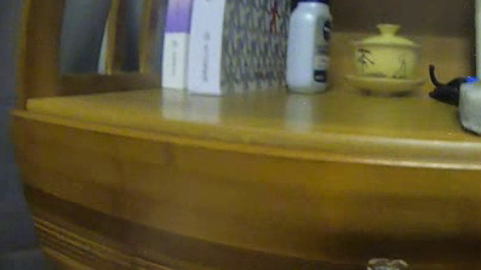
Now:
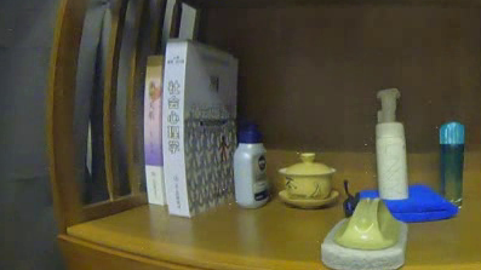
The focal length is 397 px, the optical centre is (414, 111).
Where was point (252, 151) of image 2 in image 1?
[316, 13]
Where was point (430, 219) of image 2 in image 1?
out of view
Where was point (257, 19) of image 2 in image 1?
out of view
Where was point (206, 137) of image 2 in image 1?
out of view
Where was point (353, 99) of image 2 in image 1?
out of view
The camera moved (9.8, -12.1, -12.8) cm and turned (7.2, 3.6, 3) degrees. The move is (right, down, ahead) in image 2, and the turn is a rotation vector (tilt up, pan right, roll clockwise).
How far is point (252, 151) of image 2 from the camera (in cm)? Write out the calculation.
Same point in image 1: (316, 13)
Lens distortion: too large to triangulate
Depth by eye ≈ 51.5 cm
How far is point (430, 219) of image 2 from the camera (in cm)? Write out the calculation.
Same point in image 1: out of view, so can't triangulate
Depth by eye ≈ 48.4 cm
